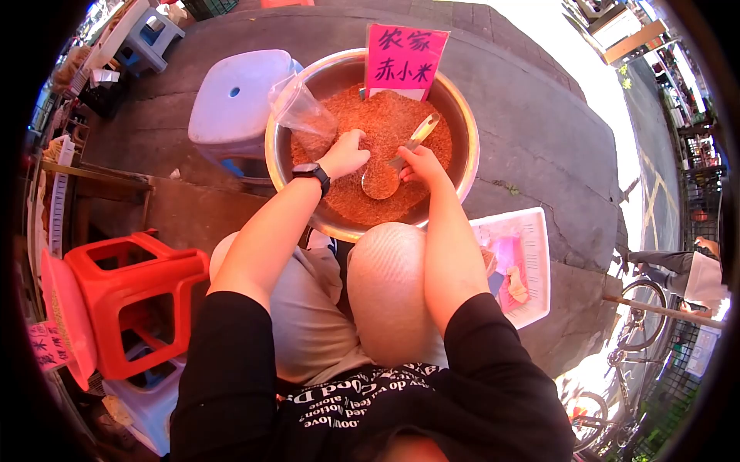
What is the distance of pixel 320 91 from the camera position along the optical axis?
49.6 centimetres

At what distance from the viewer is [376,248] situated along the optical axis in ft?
0.957

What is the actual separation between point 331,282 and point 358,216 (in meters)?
0.163

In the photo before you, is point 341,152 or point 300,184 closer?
point 300,184

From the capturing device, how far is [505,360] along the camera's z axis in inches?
6.81

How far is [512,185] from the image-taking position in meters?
0.883

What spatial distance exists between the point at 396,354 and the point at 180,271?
1.990 feet

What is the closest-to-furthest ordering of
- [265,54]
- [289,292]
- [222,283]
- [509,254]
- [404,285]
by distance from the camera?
1. [222,283]
2. [404,285]
3. [289,292]
4. [265,54]
5. [509,254]

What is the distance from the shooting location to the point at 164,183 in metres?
0.580

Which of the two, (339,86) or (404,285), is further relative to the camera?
(339,86)

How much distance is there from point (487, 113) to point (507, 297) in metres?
0.750

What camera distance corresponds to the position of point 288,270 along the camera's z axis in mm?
325

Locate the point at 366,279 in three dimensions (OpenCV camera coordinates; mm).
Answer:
(-11, 59, 289)

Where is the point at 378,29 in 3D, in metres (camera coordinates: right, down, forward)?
(0.005, -0.347, 0.295)

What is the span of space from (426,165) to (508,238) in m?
0.455

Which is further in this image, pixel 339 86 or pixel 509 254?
pixel 509 254

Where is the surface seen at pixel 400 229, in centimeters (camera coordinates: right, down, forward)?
(3.3, -0.4, 31.1)

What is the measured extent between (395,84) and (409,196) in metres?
0.245

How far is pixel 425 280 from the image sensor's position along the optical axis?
0.923ft

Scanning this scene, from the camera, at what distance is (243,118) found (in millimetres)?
406

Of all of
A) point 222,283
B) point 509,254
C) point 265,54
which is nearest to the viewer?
point 222,283

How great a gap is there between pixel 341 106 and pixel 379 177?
19.2cm

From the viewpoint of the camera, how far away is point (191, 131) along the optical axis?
39.1 cm
